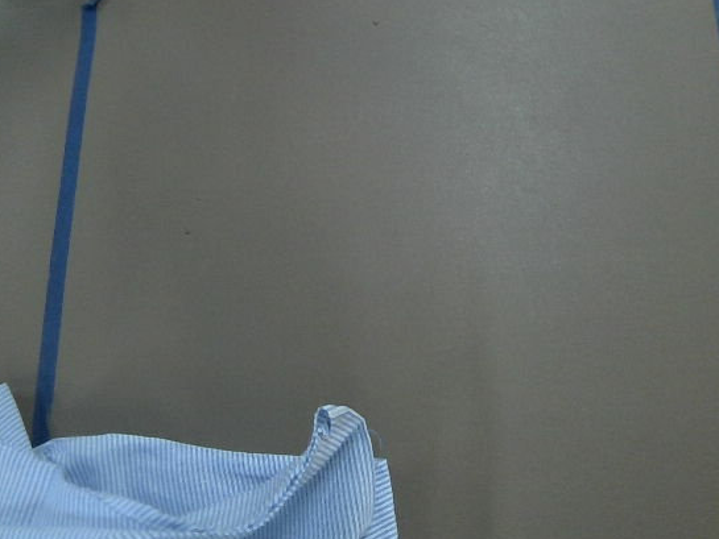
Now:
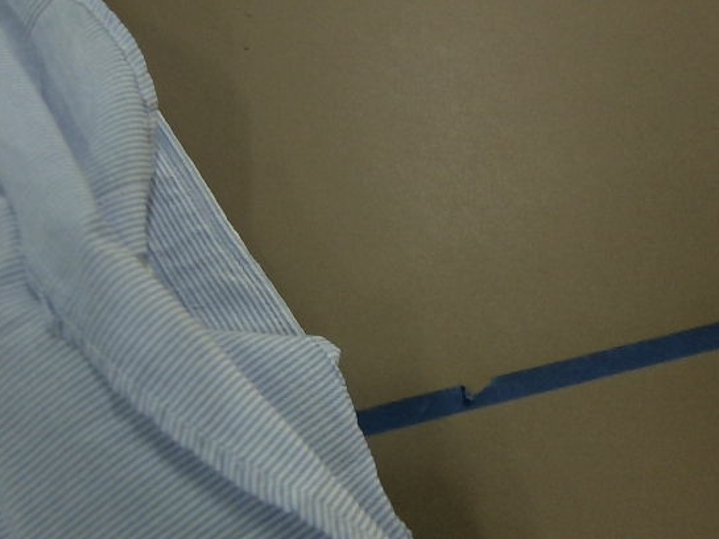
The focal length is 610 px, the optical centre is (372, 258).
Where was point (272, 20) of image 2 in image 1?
[216, 207]
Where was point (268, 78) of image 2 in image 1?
[199, 265]
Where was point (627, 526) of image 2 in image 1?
out of view
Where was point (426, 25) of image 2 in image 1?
[341, 240]
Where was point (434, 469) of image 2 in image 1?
out of view
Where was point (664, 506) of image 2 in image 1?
out of view
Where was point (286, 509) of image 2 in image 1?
out of view
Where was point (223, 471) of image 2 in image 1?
out of view
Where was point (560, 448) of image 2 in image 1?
out of view
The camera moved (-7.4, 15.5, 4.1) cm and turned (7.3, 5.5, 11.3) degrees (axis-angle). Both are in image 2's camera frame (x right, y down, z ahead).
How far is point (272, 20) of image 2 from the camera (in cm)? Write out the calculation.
Match in image 1: (216, 207)
Lens distortion: small
Without the rotation = (216, 207) rotated by (-7.3, -5.5, -11.3) degrees = (152, 322)
Parallax in y = 322 - 20 = 302 px
Pixels from centre = 322 - 258 = 64 px
Depth = (focal length * move down - pixels from centre * move ahead) / parallax = (610 * 15.5 - 64 * 4.1) / 302 = (9455 - 262.4) / 302 = 9192.6 / 302 = 30.4 cm
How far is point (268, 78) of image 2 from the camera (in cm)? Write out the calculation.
Match in image 1: (199, 265)
Lens distortion: small
Without the rotation = (199, 265) rotated by (-7.3, -5.5, -11.3) degrees = (144, 386)
Parallax in y = 386 - 78 = 308 px
Pixels from centre = 386 - 258 = 128 px
Depth = (focal length * move down - pixels from centre * move ahead) / parallax = (610 * 15.5 - 128 * 4.1) / 308 = (9455 - 524.8) / 308 = 8930.2 / 308 = 29.0 cm
